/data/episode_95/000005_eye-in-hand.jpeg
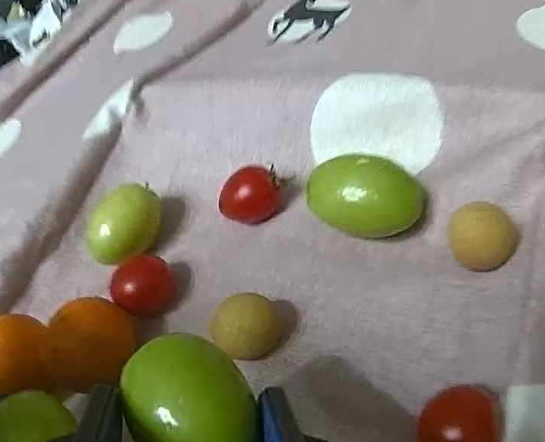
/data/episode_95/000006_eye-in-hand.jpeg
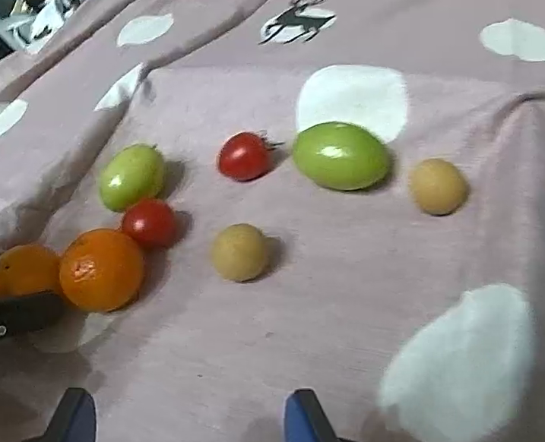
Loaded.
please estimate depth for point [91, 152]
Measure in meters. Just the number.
0.307
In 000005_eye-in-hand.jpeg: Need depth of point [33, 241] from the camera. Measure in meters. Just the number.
0.245
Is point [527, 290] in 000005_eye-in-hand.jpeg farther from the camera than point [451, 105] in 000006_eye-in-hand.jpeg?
No
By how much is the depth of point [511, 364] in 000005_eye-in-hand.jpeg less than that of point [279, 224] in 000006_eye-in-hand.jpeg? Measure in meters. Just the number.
0.101
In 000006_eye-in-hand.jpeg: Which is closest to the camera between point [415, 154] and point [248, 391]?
point [248, 391]
